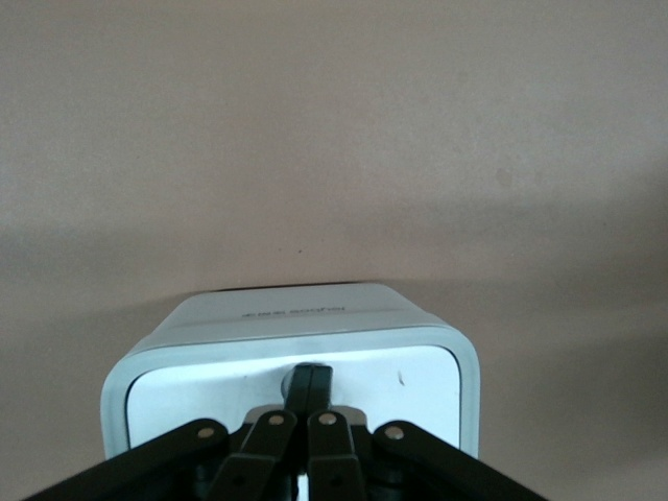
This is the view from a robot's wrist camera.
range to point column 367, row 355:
0.16 meters.
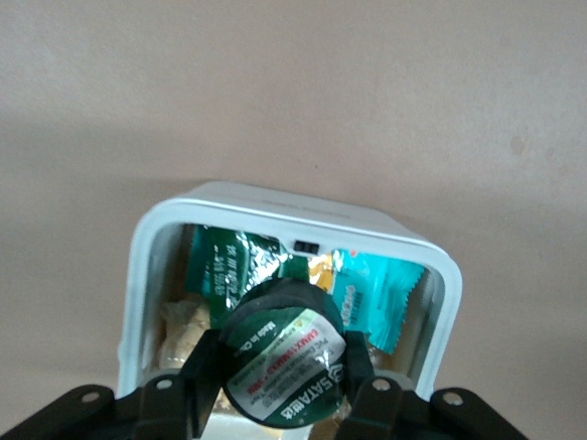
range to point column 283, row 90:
0.27 meters.
